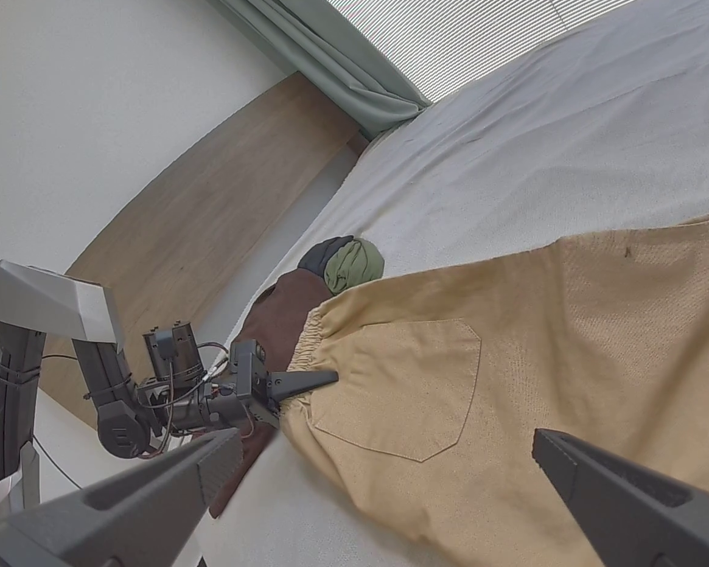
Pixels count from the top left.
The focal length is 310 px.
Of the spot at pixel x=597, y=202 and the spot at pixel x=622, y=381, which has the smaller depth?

the spot at pixel x=622, y=381

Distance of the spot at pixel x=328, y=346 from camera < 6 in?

nope

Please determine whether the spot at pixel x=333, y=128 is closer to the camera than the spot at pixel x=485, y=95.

nope

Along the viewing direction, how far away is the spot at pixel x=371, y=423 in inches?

10.3 in

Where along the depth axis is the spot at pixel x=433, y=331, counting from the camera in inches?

11.0 in

